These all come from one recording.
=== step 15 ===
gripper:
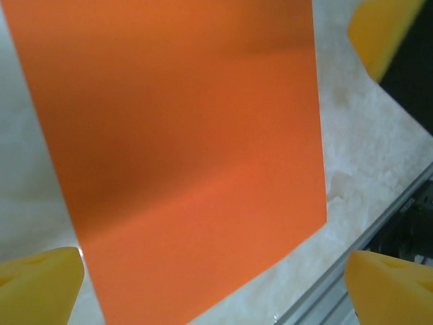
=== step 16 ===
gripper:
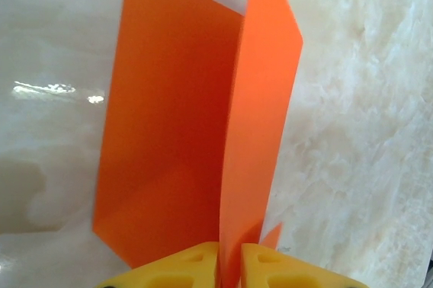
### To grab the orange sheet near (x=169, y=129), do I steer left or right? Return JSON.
{"value": "left"}

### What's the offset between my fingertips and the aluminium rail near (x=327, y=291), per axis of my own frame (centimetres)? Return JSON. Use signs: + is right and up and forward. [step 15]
{"right_cm": 11.0, "up_cm": -15.0, "forward_cm": 10.7}

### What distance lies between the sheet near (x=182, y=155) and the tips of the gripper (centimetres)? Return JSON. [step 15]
{"value_cm": 6.5}

